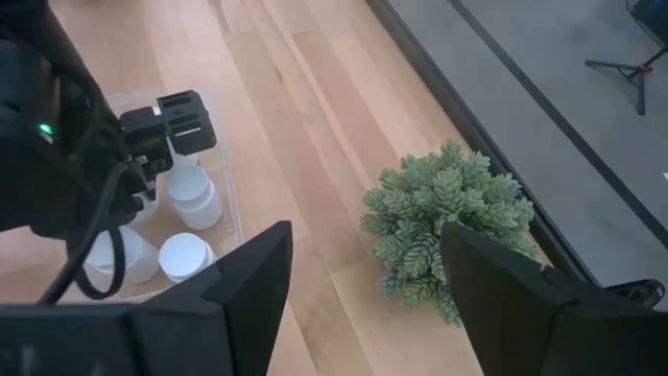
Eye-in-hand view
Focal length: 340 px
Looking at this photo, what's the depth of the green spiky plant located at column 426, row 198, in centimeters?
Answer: It's 26.1 centimeters away.
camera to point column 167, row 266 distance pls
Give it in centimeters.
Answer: 26.6 centimeters.
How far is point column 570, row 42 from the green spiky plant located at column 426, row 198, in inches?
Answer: ~90.4 inches
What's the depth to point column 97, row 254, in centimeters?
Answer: The depth is 26.1 centimeters.
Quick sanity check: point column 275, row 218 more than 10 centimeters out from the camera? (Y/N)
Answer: Y
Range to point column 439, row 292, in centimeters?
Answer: It's 26.3 centimeters away.
